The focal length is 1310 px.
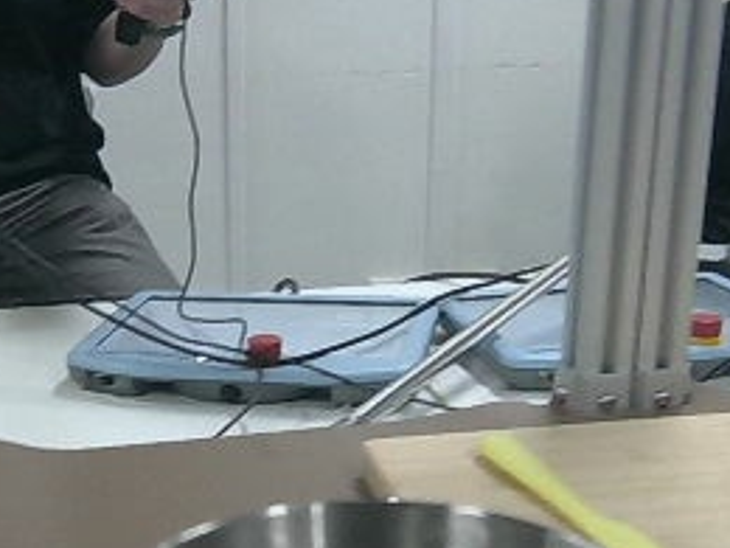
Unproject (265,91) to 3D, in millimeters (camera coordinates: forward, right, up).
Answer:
(2583, -197, 358)

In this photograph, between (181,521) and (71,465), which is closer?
(181,521)

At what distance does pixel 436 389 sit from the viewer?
107.9cm

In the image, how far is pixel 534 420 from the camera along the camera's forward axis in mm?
691

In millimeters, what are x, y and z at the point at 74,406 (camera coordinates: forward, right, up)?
(1032, -233, -106)

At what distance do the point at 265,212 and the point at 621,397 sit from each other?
1.97m

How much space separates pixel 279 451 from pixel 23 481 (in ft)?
0.42

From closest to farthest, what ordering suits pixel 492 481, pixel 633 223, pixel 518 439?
pixel 492 481
pixel 518 439
pixel 633 223

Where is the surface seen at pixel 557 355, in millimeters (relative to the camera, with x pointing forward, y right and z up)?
(1076, 156, -67)

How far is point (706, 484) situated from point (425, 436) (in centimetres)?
13.3

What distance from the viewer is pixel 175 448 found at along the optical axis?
66.7 cm

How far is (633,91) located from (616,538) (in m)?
0.25

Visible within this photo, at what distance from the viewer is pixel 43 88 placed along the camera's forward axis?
1582 millimetres

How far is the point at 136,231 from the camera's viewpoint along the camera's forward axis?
1.55 meters

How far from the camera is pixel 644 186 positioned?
68.1 centimetres

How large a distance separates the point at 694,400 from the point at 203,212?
6.419 feet

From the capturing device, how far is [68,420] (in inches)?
39.50

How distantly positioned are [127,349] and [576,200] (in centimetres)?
50.8

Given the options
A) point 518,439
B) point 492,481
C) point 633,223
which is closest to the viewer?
point 492,481

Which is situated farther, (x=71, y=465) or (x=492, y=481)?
(x=71, y=465)

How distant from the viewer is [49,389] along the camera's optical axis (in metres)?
1.08

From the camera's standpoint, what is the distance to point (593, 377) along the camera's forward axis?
69.9 centimetres

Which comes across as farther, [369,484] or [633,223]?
[633,223]
